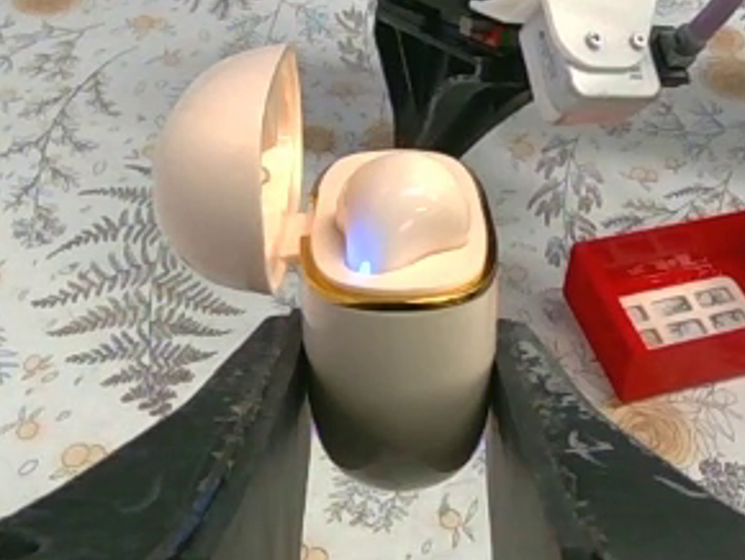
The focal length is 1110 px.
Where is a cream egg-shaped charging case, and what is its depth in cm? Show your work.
Pixel: (386, 235)
Endpoints: (212, 67), (482, 423)
Span in pixels = √((482 - 212)² + (423 - 67)²) = 447 px
Physical span ≈ 5.1 cm
Distance from the camera = focal length × physical span / span in pixels = 1110 × 5.1 / 447 = 12.7 cm
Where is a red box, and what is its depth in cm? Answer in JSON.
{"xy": [736, 245], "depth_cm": 50.5}
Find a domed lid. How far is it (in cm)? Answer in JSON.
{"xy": [227, 145], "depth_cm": 11.5}
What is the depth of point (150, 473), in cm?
9.1
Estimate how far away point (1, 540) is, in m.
0.076
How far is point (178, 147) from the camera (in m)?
0.116
